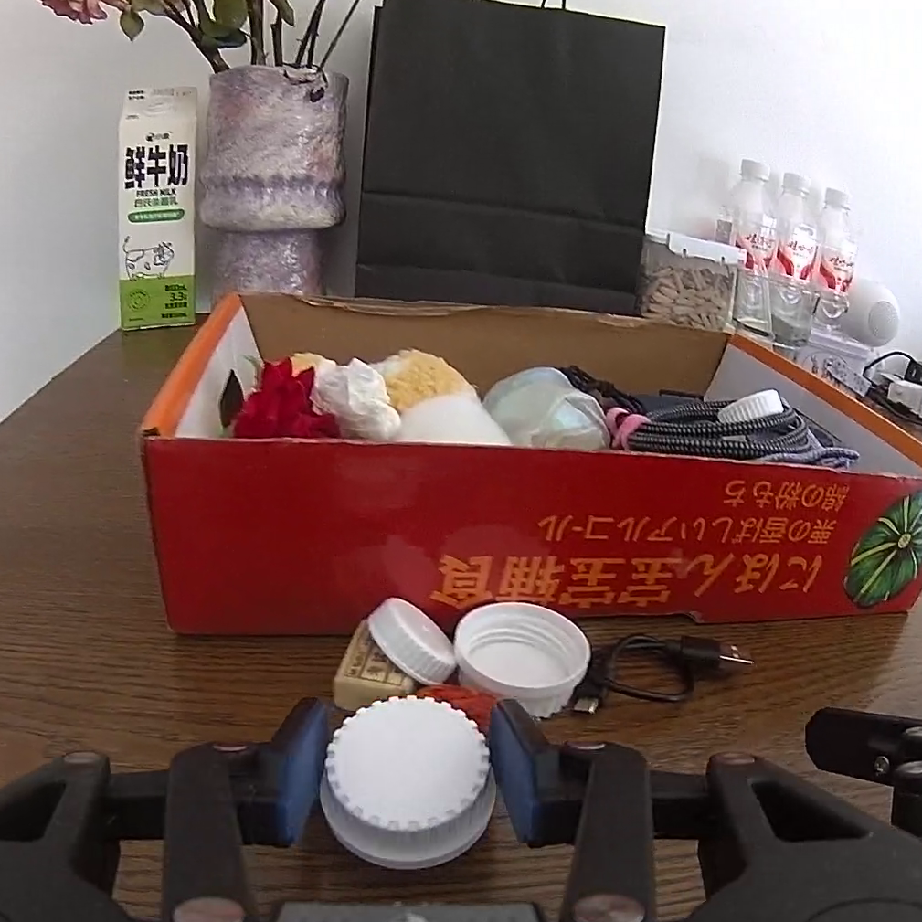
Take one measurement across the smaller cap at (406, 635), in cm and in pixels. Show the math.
True span ≈ 2.9 cm
Opposite edges: (377, 607), (448, 677)
Apparent span = √((448 - 377)² + (677 - 607)²) = 100 px
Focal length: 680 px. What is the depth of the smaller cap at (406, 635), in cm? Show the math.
Depth = focal length × true span / apparent span = 680 × 2.9 / 100 = 19.7 cm
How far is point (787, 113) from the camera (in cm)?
56.8
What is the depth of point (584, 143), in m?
0.505
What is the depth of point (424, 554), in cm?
20.7
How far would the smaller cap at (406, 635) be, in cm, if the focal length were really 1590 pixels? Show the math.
Depth = focal length × true span / apparent span = 1590 × 2.9 / 100 = 46.1 cm
